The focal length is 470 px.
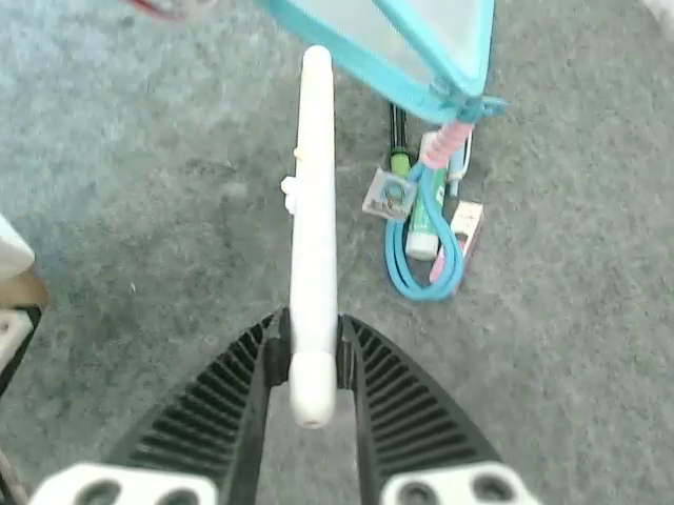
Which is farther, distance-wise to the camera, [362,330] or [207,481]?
[362,330]

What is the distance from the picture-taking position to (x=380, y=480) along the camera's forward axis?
0.080 meters

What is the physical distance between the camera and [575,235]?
0.334m

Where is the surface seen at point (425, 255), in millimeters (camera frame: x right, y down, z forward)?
(51, 1, 306)

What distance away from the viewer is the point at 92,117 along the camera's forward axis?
286mm

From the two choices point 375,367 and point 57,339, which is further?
point 57,339

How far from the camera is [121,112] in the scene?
0.952 ft

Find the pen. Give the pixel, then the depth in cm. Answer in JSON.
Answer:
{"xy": [313, 189], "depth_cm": 15.8}

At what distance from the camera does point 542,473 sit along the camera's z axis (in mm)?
295

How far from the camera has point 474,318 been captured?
307 mm

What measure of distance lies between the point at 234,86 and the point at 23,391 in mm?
213

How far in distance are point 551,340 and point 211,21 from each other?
0.307 metres

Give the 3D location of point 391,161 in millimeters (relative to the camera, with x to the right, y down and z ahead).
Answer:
(30, -61, 314)

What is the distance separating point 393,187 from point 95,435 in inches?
8.58

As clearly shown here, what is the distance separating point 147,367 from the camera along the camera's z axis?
26.6cm

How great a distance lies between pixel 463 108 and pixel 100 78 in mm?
221

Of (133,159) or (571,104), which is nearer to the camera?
(133,159)

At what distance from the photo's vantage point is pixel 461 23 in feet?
0.717
